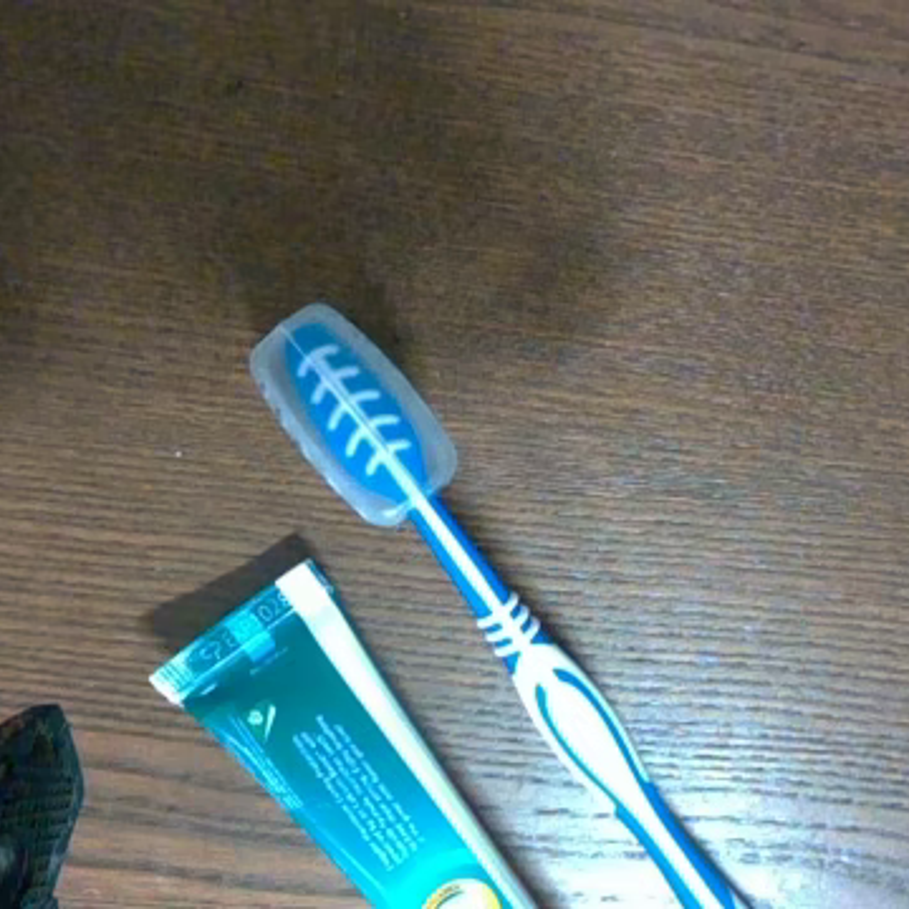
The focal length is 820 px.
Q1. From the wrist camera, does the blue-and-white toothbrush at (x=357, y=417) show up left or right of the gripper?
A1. Left.

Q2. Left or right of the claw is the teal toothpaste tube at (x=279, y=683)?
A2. Left, judging by the image.

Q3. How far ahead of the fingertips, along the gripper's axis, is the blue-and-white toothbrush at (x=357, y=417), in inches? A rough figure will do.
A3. Roughly 2 in.

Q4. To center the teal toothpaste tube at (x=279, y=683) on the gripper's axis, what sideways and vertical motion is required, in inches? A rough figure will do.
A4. It's 1 in left and 1 in down.

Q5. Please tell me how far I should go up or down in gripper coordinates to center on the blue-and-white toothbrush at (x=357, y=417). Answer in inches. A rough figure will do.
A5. Shift 1 in up.

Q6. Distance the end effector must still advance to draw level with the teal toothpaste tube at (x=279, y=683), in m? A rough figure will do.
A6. 0.04 m from the fingertips.

